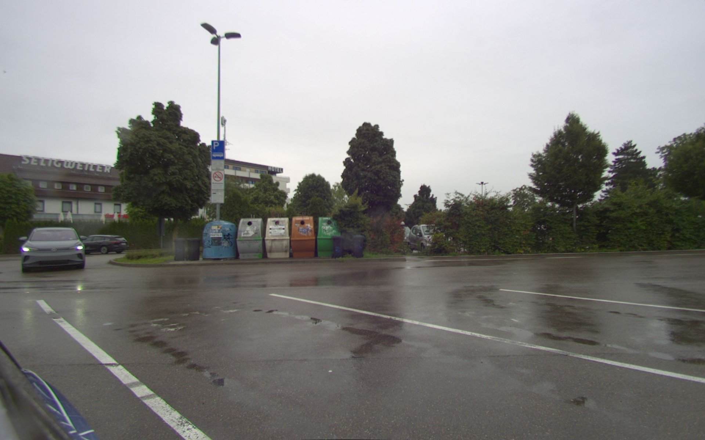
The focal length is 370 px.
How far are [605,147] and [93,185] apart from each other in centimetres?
6351

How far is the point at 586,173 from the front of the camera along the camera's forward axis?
16.8m

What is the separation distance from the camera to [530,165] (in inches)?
760

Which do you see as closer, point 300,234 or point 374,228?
point 300,234

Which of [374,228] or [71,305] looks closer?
[71,305]

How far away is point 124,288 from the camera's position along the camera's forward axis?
30.7ft

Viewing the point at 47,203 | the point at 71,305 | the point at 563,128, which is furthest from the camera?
the point at 47,203

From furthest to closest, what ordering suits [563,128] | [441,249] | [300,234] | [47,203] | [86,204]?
[86,204], [47,203], [563,128], [441,249], [300,234]

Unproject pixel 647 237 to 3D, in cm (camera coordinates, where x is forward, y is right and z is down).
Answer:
(1719, 1408, 88)

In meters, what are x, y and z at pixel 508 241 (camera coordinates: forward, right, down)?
(16.71, 7.35, 1.01)

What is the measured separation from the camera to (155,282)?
33.2 ft

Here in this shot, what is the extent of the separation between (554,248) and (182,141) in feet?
61.7

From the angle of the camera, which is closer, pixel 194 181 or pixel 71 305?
pixel 71 305

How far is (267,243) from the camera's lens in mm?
18438

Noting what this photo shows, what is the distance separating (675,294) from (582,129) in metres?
8.66

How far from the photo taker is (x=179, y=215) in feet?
60.0

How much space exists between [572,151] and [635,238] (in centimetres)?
493

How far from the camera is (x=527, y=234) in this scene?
16.7 meters

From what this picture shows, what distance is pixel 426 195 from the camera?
2245 inches

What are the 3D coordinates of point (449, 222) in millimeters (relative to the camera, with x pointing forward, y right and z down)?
(17069, 4771, 173)

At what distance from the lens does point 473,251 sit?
16.6 metres

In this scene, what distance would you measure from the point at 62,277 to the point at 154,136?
7598mm

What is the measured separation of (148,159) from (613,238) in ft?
71.7
